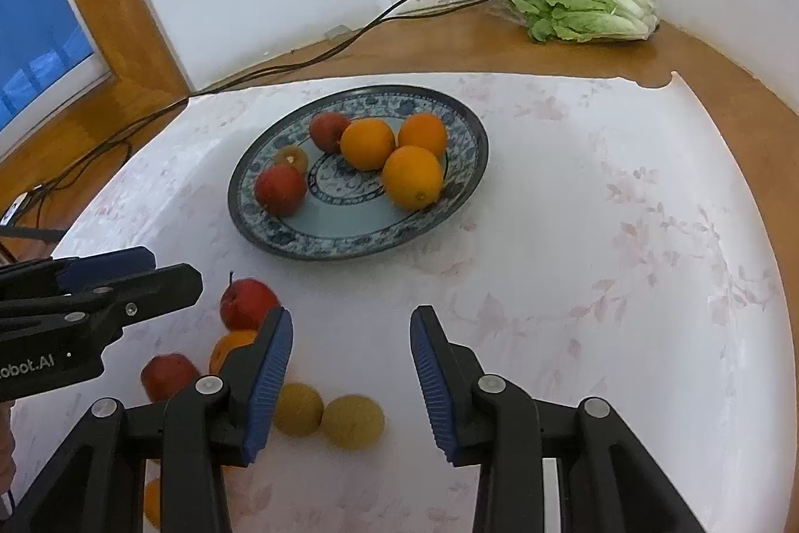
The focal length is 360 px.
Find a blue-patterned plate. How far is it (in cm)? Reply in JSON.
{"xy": [347, 216], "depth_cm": 21.8}
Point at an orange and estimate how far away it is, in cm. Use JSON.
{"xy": [367, 141], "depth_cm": 22.4}
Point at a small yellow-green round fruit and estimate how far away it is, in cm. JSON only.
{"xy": [353, 421], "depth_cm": 12.6}
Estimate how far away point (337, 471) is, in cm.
12.6
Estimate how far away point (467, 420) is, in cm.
6.9
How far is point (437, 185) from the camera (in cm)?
18.8
